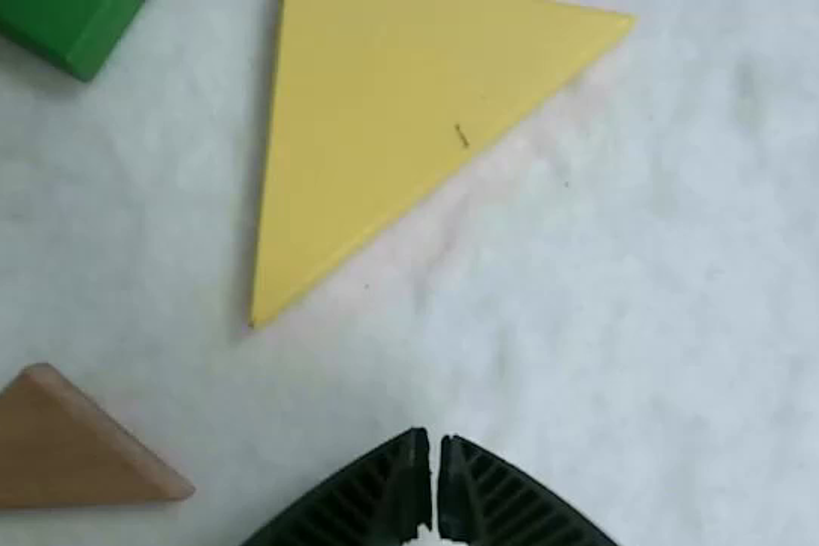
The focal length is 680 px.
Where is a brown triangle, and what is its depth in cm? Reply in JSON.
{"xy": [61, 454], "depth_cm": 11.4}
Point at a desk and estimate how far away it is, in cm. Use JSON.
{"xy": [732, 303], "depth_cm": 14.1}
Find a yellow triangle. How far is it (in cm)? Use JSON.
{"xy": [384, 121], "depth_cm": 13.1}
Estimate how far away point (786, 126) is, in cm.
14.4
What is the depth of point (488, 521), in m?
0.103
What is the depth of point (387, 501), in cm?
10.8
